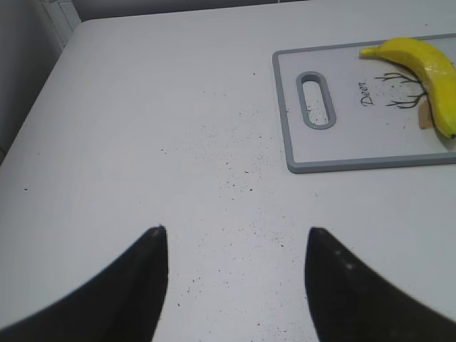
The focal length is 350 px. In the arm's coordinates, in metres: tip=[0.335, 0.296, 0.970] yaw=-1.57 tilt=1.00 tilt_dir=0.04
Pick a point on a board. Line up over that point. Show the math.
Board: pixel (356, 162)
Going straight down, the gripper lands: below the image
Error right in the image ≈ 0.127 m
Error up in the image ≈ 0.189 m
Image right, in the arm's axes = (cos(yaw), sin(yaw)) = (cos(-1.57), sin(-1.57)) = (0.001, -1.000)
Image up, in the arm's axes = (-sin(yaw), cos(yaw)) = (1.000, 0.001)
Move = error right × image right + error up × image up = 0.127 × (0.001, -1.000) + 0.189 × (1.000, 0.001) = (0.189, -0.127) m
Target = tip + move = (0.335, 0.296) + (0.189, -0.127) = (0.524, 0.169) m
Distance to move = √(0.189² + (-0.127)²) = 0.228 m
Already lined up (within 0.02 m)? 0.228 ≥ 0.02, so no
